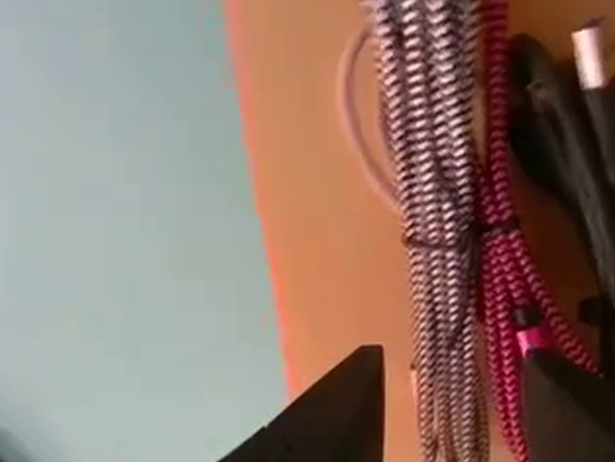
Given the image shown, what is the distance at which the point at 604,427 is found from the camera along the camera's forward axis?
6.9cm

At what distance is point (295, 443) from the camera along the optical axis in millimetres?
70

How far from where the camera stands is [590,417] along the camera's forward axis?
0.237ft

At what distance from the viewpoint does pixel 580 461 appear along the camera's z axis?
0.074 meters

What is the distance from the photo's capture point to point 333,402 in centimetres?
8.1
